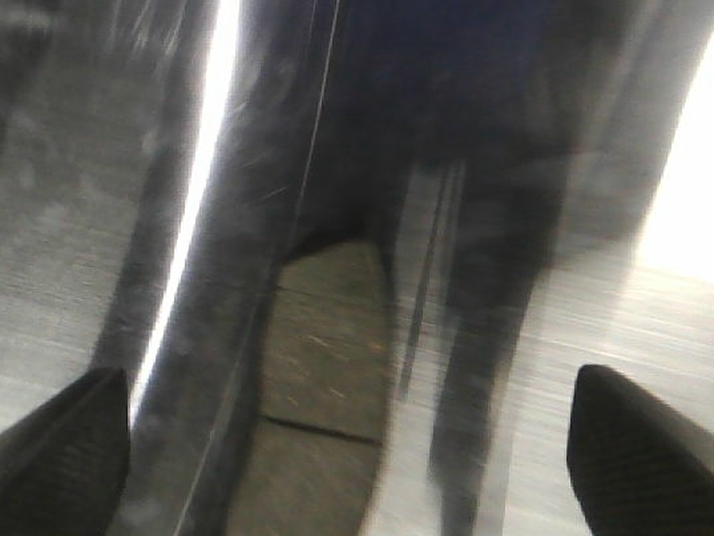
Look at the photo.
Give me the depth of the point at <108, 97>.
roughly 19.3 centimetres
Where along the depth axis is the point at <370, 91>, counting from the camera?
roughly 19.2 centimetres
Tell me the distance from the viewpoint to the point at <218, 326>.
roughly 18.9 centimetres
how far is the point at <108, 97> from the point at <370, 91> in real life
roughly 7.7 centimetres
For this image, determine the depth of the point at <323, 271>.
roughly 17.6 centimetres
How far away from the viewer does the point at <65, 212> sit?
roughly 19.1 centimetres
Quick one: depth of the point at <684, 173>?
roughly 18.7 centimetres
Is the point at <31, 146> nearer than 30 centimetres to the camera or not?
yes
